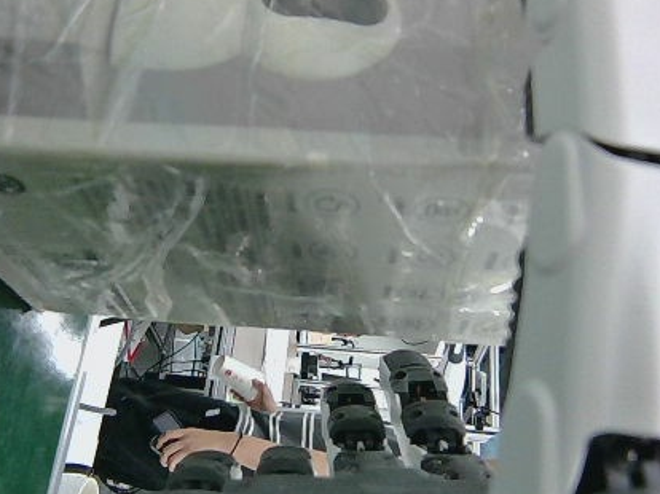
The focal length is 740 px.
camera depth of the spot at pixel [88, 72] - 13.5 centimetres
the spot at pixel [514, 66] or the spot at pixel [641, 45] in front - the spot at pixel [641, 45]
the spot at pixel [26, 235] distance to camera - 16.1 centimetres
